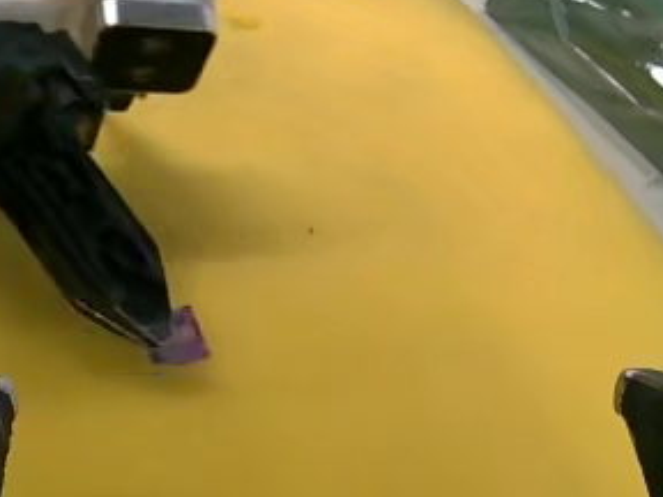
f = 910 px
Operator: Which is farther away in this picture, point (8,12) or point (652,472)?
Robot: Point (8,12)
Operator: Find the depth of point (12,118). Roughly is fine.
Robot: 25 cm
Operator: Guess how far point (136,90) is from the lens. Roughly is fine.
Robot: 31 cm
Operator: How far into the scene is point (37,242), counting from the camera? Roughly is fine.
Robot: 26 cm
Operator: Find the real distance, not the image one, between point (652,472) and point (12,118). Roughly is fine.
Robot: 21 cm
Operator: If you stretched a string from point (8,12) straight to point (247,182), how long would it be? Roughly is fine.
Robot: 12 cm
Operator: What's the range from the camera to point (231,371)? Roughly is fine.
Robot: 28 cm
